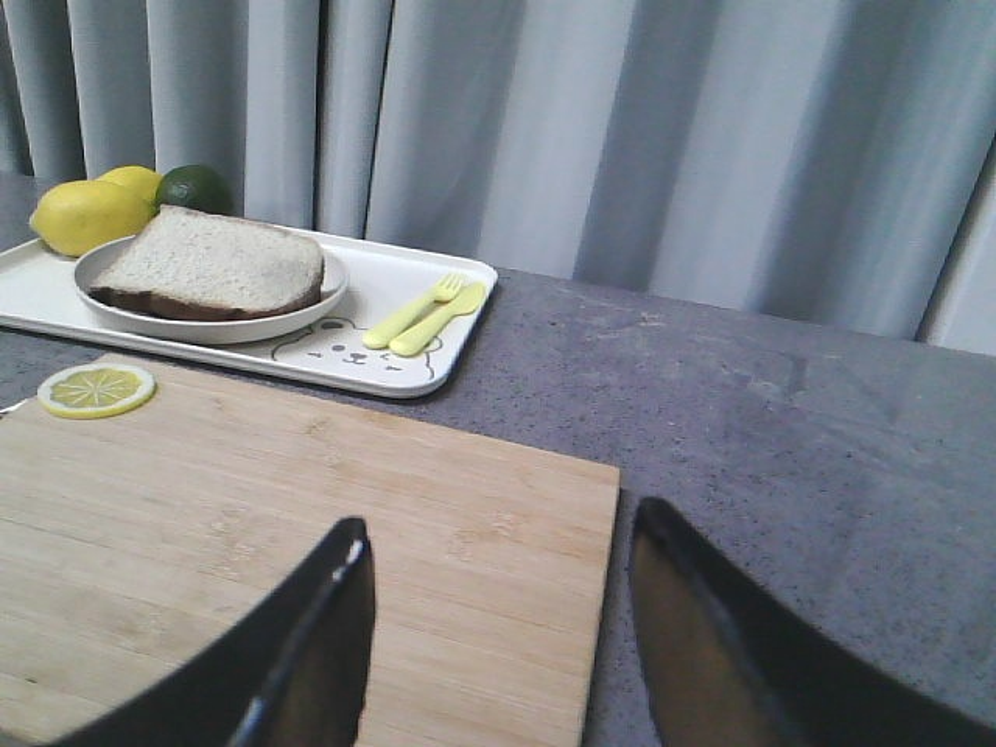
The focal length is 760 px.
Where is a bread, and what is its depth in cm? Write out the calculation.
Location: (195, 265)
Edge pixels: (122, 252), (319, 291)
Size in pixels = √((319 − 122)² + (291 − 252)²) = 201 px
Real size ≈ 13.9 cm
Distance from the camera = focal length × real size ÷ size in pixels = 760 × 13.9 ÷ 201 = 52.6 cm
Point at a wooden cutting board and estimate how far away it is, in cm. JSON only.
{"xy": [153, 520], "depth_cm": 35.3}
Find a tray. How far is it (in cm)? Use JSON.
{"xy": [327, 354], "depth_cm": 54.3}
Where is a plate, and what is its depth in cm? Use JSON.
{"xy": [246, 330], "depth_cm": 52.0}
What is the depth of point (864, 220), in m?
0.722
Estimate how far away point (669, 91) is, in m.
0.708
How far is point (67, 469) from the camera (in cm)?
37.8
